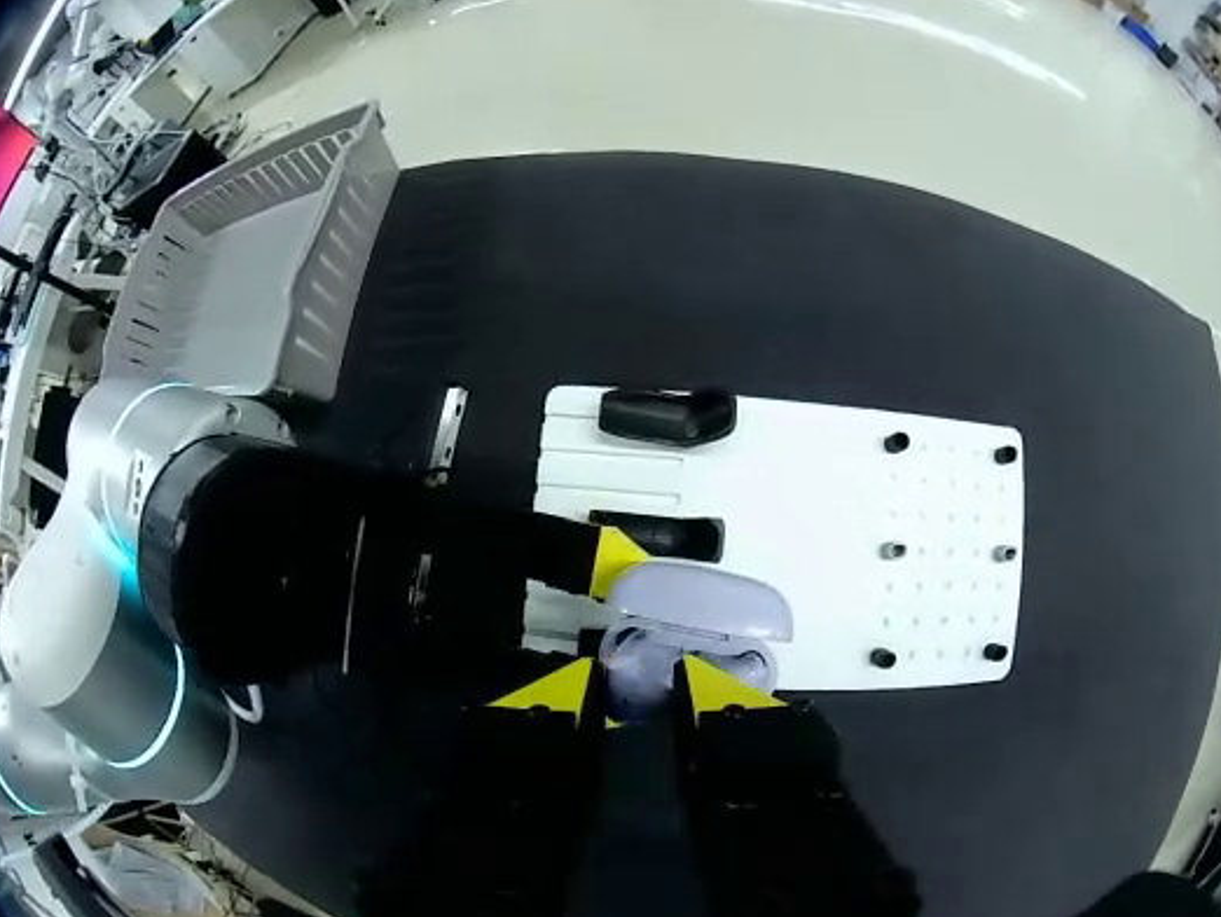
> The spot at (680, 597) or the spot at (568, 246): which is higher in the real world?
The spot at (680, 597)
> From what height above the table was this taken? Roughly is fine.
26 centimetres
